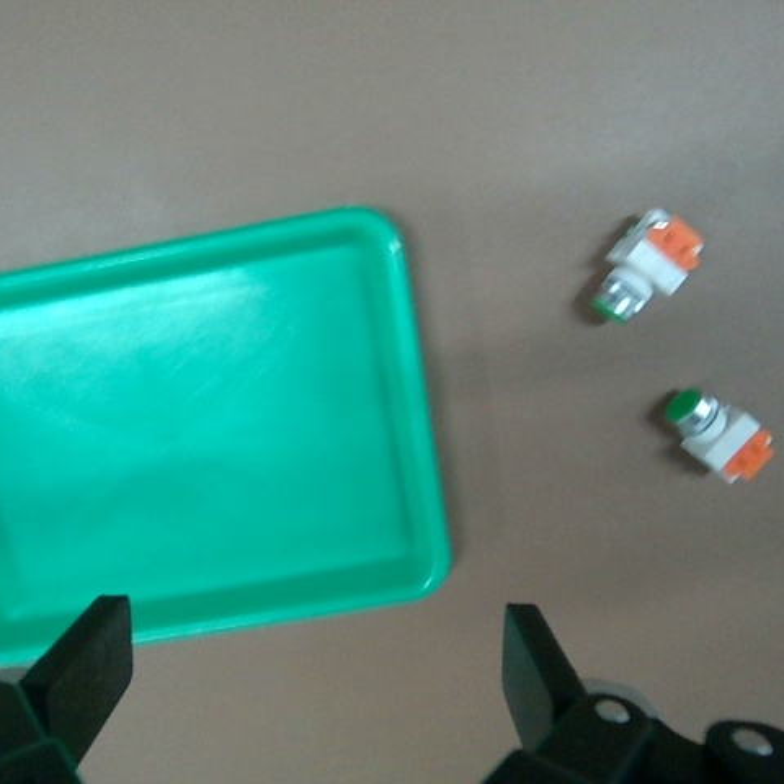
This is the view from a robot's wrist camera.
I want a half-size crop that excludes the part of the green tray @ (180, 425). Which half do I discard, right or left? left
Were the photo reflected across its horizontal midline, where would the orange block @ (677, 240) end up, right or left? right
